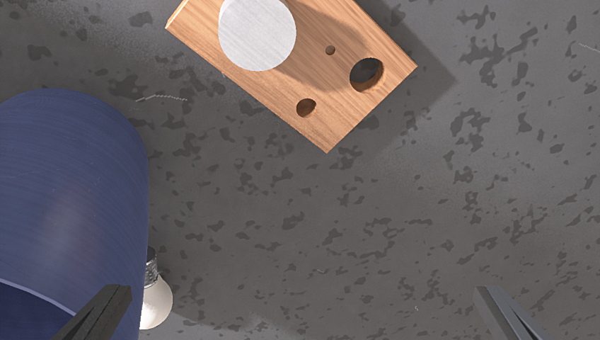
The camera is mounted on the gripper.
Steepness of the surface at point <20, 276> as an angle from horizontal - 89°
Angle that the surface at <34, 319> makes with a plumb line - 6°
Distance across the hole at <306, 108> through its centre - 0.4 inches
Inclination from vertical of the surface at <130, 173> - 7°
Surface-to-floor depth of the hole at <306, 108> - 0.4 inches
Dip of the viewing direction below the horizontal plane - 56°
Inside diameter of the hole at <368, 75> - 0.7 inches
